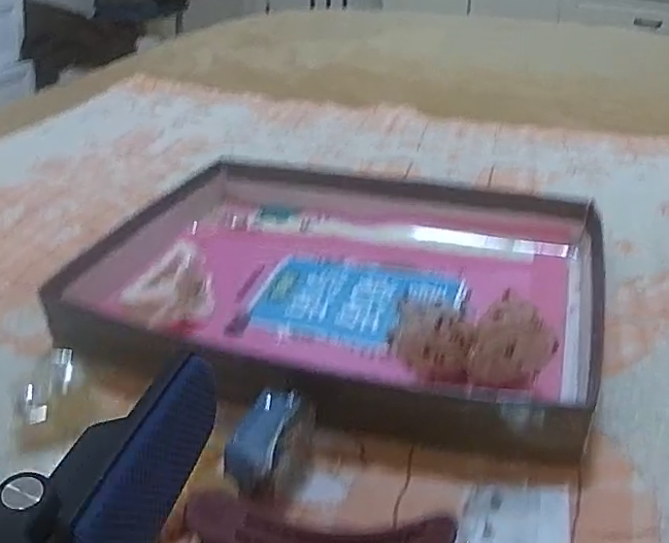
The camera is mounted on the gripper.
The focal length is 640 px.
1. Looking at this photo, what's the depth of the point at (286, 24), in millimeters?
1486 millimeters
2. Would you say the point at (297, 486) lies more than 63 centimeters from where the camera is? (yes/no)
No
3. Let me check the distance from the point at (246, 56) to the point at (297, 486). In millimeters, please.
978 millimeters
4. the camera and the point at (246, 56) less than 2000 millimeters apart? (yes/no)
Yes
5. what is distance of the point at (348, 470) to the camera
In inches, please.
10.9 inches
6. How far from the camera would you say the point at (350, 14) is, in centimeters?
165.8 centimeters
